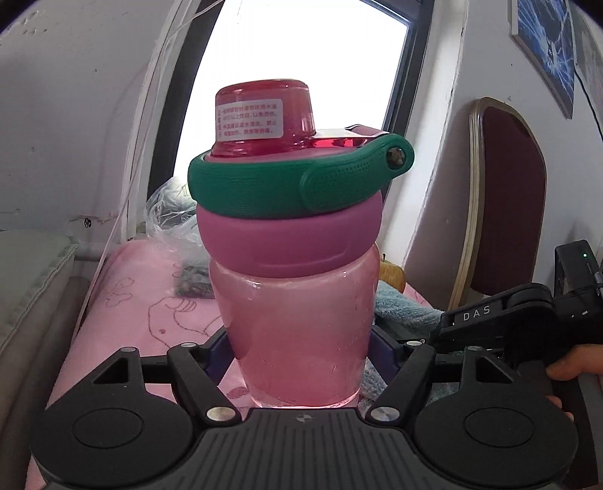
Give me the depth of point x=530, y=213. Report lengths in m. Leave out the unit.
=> 0.571
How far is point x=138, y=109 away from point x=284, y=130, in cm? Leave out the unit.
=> 37.2
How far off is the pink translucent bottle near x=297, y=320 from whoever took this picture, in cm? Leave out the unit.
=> 9.7
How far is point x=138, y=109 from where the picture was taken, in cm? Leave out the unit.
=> 30.4
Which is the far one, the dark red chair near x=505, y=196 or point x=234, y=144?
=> dark red chair near x=505, y=196
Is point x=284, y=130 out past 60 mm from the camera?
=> Yes
